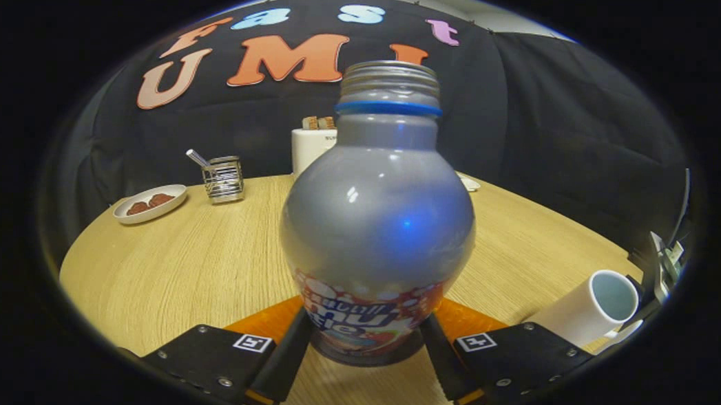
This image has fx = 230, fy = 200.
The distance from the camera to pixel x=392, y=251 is 6.2 cm.
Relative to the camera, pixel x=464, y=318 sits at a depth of 9.3 cm.
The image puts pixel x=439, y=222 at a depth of 6.5 cm.
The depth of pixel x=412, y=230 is 6.2 cm.
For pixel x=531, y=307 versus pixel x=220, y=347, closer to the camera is pixel x=220, y=347.
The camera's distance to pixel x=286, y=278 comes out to 18.3 cm.
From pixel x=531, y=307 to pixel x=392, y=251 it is 19.9 cm.
